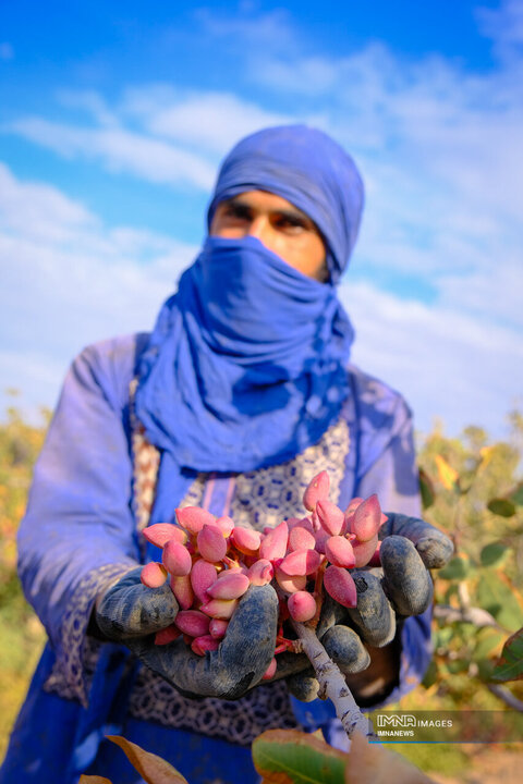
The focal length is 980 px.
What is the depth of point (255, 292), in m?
1.120
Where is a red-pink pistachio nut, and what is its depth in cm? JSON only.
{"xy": [366, 518], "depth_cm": 60.9}
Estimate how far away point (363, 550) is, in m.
0.620
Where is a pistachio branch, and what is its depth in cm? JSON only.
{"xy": [333, 683], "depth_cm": 55.5}
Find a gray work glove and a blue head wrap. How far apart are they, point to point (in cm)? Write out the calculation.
Gray work glove: at (379, 598), depth: about 63.1 cm
Blue head wrap: at (254, 326), depth: about 113.1 cm
Difference across the image: about 22.6 cm
Depth difference = 113.1 - 63.1 = 50.0 cm
Distance = sqrt(difference across the image^2 + depth difference^2) = sqrt(22.6^2 + 50.0^2) = 54.9 cm
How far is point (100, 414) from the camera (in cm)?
107.9
